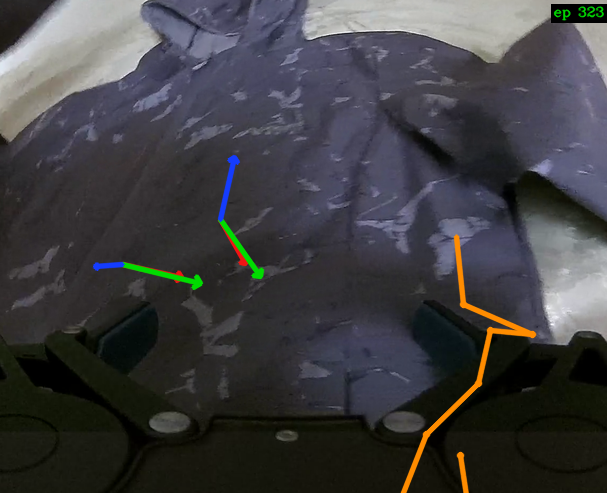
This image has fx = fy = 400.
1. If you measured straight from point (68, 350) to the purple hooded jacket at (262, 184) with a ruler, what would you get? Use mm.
151 millimeters.
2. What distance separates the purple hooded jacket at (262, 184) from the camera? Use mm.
213 millimeters.
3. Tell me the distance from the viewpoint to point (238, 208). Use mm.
203 millimeters.
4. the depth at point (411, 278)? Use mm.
153 millimeters.
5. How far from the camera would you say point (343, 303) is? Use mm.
151 millimeters.
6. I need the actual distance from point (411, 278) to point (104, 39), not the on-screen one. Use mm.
722 millimeters.
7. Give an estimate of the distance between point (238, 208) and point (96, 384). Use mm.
145 millimeters.
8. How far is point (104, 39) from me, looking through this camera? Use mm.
598 millimeters.
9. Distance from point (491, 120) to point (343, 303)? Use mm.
100 millimeters.
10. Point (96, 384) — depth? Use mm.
66 millimeters.
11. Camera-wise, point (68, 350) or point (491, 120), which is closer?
Point (68, 350).
